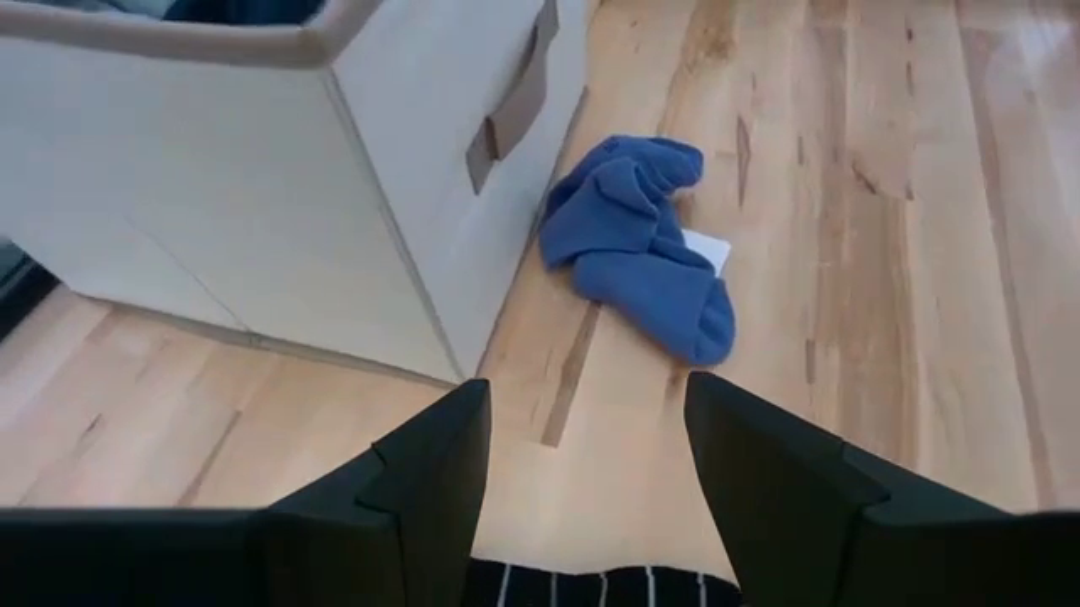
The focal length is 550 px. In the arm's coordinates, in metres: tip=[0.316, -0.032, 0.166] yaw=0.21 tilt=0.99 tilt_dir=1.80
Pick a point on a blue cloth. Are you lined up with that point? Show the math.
Blue cloth: pixel (610, 230)
Going straight down, the gripper lands at: (581, 576)
Offset right in the image ≈ 0.024 m
Offset up in the image ≈ 0.191 m
Image right, in the arm's axes = (cos(yaw), sin(yaw)) = (cos(0.21), sin(0.21)) = (0.978, 0.208)
Image up, in the arm's axes = (-sin(yaw), cos(yaw)) = (-0.208, 0.978)
Move = offset right × image right + offset up × image up = 0.024 × (0.978, 0.208) + 0.191 × (-0.208, 0.978) = (-0.016, 0.192) m
New position = tip + move = (0.316, -0.032) + (-0.016, 0.192) = (0.300, 0.160) m
Length of the move = √((-0.016)² + 0.192²) = 0.193 m
Lined up (within 0.02 m)? 0.193 ≥ 0.02, so no
